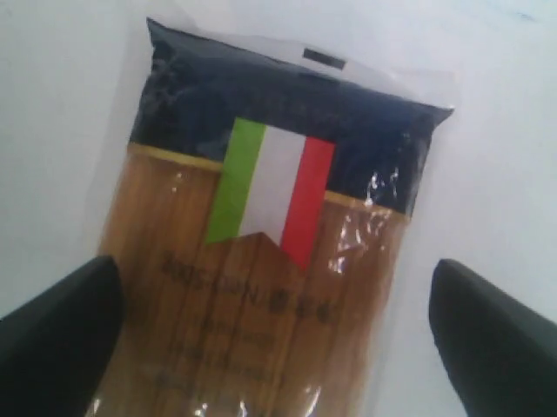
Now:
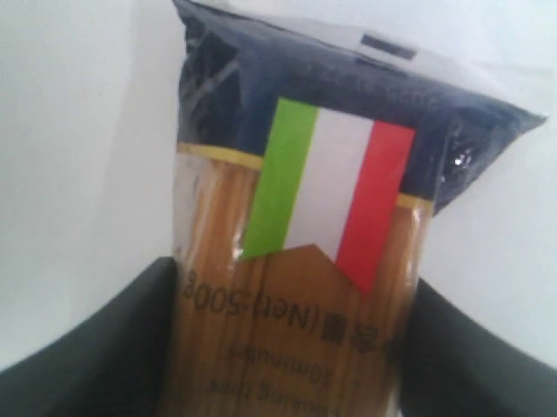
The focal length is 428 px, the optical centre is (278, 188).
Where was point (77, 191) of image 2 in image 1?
[37, 212]
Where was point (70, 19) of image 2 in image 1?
[38, 55]
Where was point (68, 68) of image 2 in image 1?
[34, 99]
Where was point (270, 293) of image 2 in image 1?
moved
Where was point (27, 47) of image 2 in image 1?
out of view
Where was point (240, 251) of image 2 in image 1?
moved
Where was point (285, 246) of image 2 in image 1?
moved
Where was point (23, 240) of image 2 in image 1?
out of view
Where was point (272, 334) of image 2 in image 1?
on the gripper
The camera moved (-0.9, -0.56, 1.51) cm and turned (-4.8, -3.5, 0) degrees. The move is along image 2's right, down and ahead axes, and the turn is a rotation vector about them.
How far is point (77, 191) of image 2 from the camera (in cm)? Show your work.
Match in image 1: (37, 212)
Lens distortion: small
Corrected for the turn = (37, 212) rotated by (4.8, 3.5, 0) degrees = (71, 176)
Parallax in y = 176 - 191 = -15 px
Pixels from centre = 176 - 188 = -12 px
Depth = (focal length * move down - pixels from centre * move ahead) / parallax = (428 * (-0.56) - (-12) * 1.51) / (-15) = (-239.68 - (-18.12)) / (-15) = -221.56 / (-15) = 14.8 cm
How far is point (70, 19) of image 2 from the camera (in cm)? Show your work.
Match in image 1: (38, 55)
Lens distortion: small
Corrected for the turn = (38, 55) rotated by (4.8, 3.5, 0) degrees = (65, 20)
Parallax in x = 65 - 70 = -5 px, too small to triangulate
Estimated depth ≈ 14.4 cm
